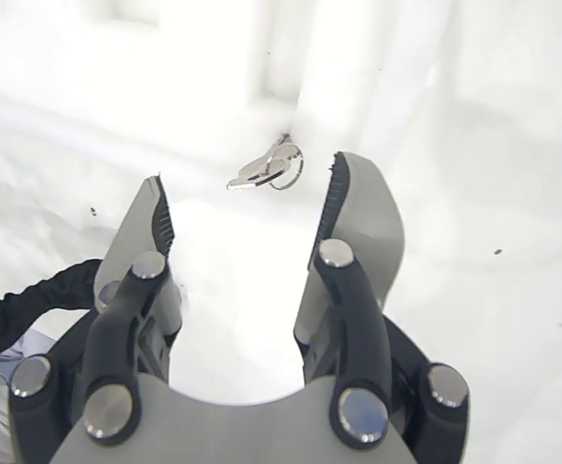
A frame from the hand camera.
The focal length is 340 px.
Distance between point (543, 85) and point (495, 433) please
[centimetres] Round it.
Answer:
26 centimetres
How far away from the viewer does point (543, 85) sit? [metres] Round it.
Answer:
0.14 metres
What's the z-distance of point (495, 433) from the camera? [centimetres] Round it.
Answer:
28 centimetres
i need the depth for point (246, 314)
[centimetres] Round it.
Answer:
30 centimetres
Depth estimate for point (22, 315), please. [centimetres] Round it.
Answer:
25 centimetres
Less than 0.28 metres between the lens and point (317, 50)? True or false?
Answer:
True
